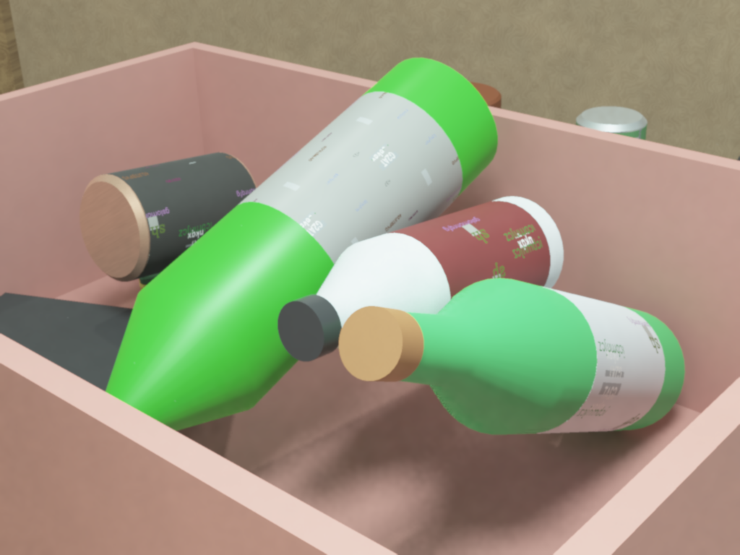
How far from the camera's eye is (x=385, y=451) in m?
0.671

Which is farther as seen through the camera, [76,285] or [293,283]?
[76,285]

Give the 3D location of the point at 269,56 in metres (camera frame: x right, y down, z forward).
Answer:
(-0.115, -0.255, 1.251)

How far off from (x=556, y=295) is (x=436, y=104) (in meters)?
0.169

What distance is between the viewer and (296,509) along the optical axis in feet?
1.179

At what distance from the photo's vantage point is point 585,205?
2.295 feet

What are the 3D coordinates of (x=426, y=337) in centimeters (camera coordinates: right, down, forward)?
(2.3, 2.4, 44.3)

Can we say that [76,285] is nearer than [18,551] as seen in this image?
No

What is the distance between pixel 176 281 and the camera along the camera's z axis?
570mm

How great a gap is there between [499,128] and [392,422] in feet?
0.678

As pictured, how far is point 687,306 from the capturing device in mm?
676

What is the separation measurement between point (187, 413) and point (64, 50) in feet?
2.916

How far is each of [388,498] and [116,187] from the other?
271mm

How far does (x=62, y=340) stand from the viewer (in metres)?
0.746

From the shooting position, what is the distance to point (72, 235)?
86.7cm

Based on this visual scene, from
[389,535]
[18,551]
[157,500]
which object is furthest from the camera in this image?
[389,535]

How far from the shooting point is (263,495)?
36.6 cm
